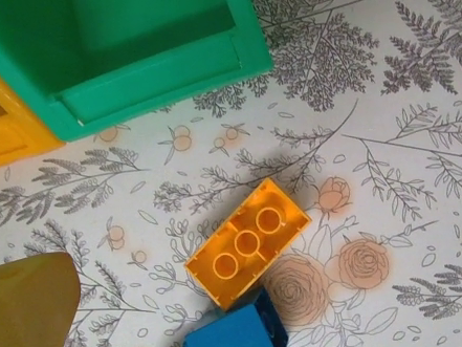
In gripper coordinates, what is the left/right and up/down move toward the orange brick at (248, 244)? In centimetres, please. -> 1.5 cm left, 7.9 cm down.
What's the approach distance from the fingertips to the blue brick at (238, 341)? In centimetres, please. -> 6.0 cm.
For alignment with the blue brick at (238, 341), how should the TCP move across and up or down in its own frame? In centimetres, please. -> 1.9 cm left, 10.7 cm down.
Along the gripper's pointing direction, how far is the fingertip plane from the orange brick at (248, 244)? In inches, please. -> 3.7 in.
